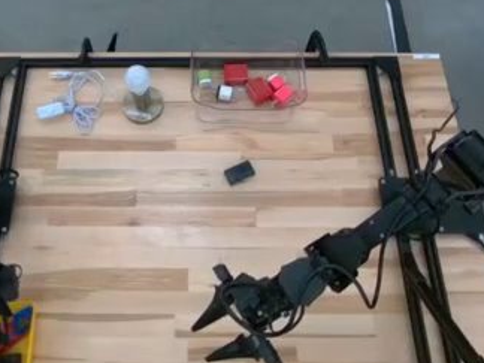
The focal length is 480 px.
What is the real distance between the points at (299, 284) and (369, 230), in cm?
13.9
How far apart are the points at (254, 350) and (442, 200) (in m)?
0.34
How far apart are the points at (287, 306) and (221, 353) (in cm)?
11.9
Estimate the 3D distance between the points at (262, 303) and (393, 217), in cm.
22.4
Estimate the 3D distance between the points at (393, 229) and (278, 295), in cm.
19.3
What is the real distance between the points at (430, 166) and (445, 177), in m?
0.12
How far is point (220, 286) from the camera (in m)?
0.76
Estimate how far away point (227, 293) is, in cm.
75.1
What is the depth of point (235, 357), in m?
0.71
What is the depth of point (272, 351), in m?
0.66
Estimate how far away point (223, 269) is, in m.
0.77
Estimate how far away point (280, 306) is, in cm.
71.3
